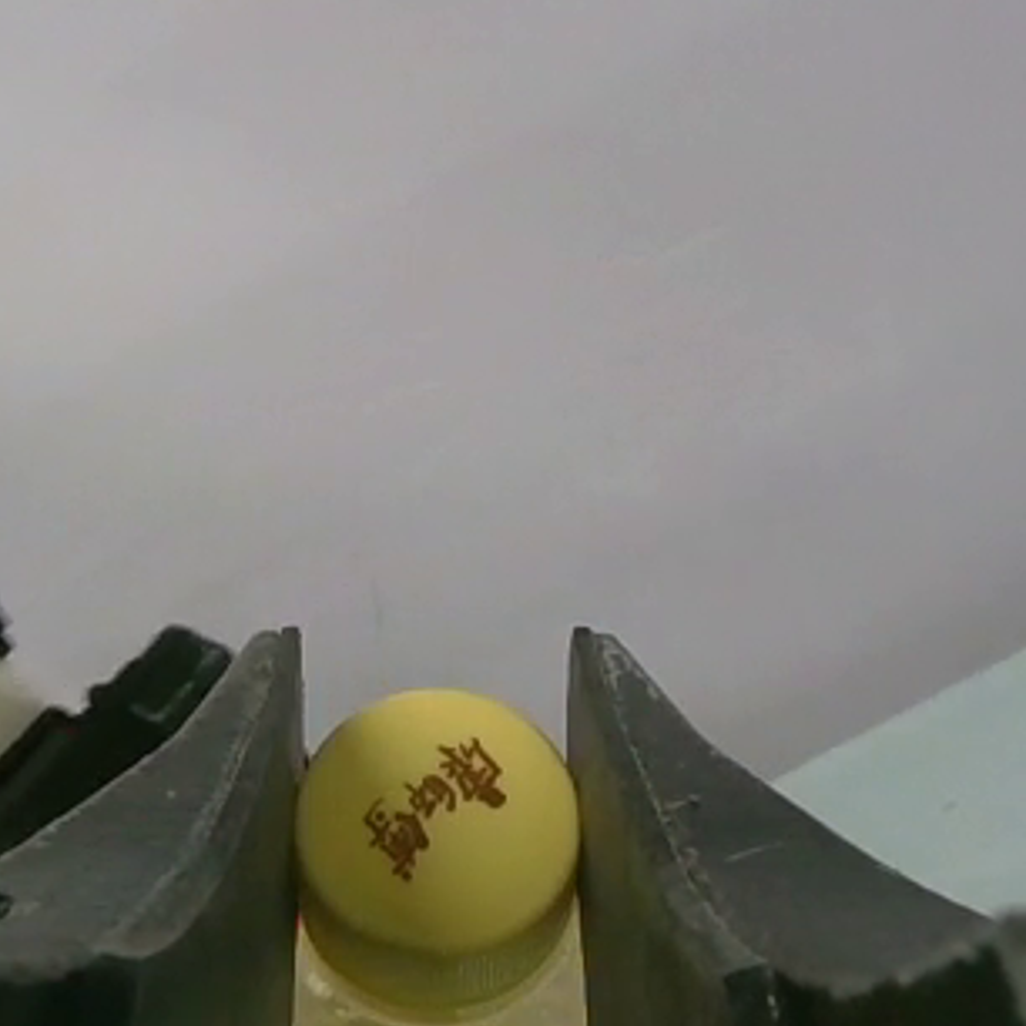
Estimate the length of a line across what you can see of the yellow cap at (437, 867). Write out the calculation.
Real span ≈ 3.0 cm
Edge pixels: (437, 692), (437, 1010)
Span in pixels = 1010 − 692 = 318 px
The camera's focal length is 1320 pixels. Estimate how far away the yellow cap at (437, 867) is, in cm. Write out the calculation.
Distance = focal length × real span / span in pixels = 1320 × 3.0 / 318 = 12.5 cm
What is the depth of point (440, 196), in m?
0.787
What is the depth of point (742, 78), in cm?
78.6
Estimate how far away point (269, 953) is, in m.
0.099
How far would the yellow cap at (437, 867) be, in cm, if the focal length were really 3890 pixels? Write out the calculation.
Distance = focal length × real span / span in pixels = 3890 × 3.0 / 318 = 36.7 cm
